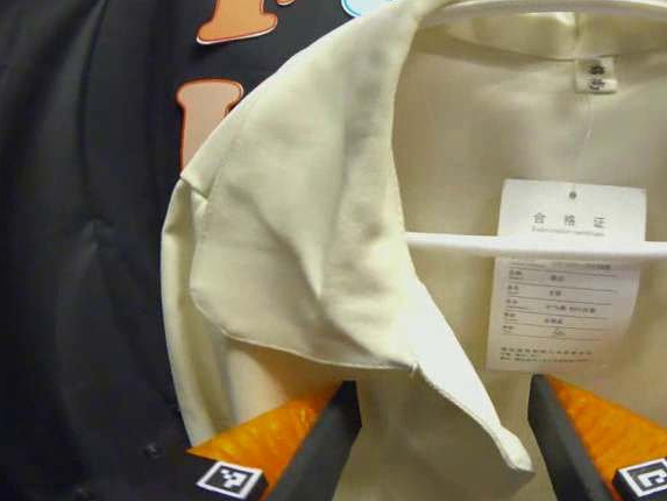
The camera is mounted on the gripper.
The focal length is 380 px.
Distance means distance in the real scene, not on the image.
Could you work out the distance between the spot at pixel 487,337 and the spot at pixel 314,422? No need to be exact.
3 inches.

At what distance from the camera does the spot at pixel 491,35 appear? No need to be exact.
4 inches.

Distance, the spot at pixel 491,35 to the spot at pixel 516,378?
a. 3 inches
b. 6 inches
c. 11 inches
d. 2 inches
b. 6 inches

